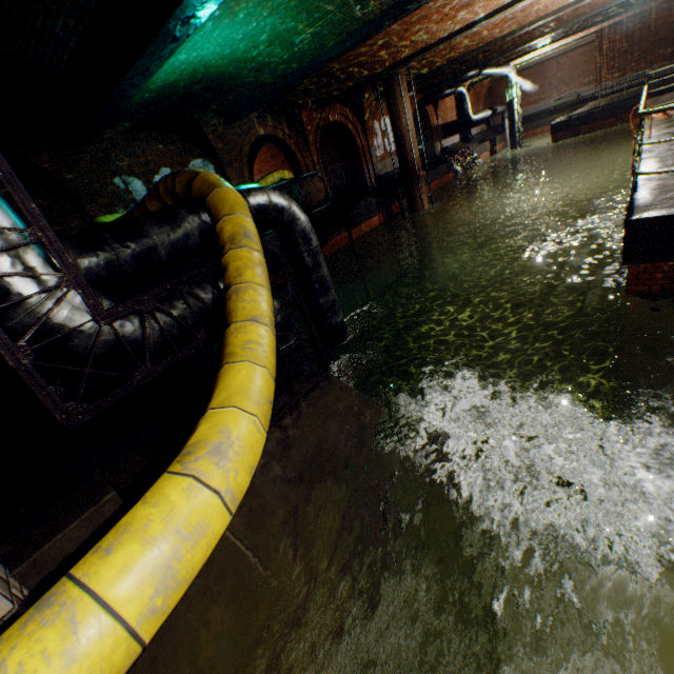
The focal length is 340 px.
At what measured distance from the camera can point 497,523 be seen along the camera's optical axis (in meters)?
2.26

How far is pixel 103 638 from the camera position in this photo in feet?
3.60

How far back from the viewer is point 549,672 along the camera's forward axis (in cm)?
150

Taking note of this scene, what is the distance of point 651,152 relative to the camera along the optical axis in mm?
7891

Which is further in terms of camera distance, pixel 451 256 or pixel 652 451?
pixel 451 256

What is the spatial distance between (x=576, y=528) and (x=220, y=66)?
12369mm

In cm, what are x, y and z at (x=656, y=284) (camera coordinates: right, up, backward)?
(484, 79, -511)

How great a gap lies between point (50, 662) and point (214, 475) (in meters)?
0.73

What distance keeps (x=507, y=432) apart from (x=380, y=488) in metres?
7.49

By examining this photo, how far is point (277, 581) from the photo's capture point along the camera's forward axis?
1.92 meters

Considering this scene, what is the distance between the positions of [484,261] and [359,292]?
809cm

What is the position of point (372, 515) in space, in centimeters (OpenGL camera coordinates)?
(22, -113, -214)

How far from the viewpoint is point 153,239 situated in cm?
402

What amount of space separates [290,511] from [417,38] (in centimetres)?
1378

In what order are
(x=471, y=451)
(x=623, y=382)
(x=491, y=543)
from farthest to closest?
1. (x=623, y=382)
2. (x=471, y=451)
3. (x=491, y=543)

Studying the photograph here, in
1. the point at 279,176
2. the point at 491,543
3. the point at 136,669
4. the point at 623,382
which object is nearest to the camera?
the point at 136,669

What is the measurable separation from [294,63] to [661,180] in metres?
8.50

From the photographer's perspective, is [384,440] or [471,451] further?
[384,440]

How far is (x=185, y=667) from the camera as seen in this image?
1664 millimetres

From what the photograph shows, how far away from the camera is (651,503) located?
5914mm

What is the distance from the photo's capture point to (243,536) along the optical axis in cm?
212

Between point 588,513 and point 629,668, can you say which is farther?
point 588,513

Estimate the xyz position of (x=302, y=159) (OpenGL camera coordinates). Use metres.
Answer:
(-1.61, 8.37, -15.89)
